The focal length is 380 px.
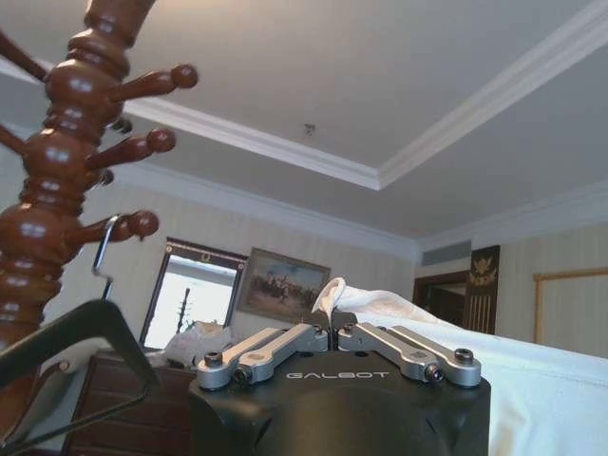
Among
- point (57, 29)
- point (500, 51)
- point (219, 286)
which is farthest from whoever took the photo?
point (219, 286)

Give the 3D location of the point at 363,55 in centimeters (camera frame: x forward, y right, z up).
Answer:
(181.8, 26.6, 86.7)

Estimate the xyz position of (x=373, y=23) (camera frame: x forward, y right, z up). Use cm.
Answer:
(162.3, 28.3, 91.6)

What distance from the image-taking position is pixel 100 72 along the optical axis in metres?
0.461

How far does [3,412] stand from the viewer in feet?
1.290

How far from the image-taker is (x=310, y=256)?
147.83 inches

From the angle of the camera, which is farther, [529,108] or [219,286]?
[219,286]

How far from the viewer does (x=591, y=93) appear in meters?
1.601

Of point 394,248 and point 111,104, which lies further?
point 394,248

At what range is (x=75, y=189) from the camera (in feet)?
1.455

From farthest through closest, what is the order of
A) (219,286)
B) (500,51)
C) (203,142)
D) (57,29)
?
(219,286) → (203,142) → (57,29) → (500,51)

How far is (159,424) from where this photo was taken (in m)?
2.643

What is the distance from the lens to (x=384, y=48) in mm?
1753

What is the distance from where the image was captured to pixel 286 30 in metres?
1.761

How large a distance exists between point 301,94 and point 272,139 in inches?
24.03

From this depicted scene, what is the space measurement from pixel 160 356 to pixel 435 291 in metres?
2.666

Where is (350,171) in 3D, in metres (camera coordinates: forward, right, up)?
(2.923, 0.323, 0.484)

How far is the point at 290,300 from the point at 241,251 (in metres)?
0.659

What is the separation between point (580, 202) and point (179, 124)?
270.1cm

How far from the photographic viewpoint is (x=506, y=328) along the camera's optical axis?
105.75 inches

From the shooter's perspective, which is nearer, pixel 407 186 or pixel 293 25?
pixel 293 25

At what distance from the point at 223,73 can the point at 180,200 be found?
1628 mm

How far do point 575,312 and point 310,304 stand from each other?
2.150 metres
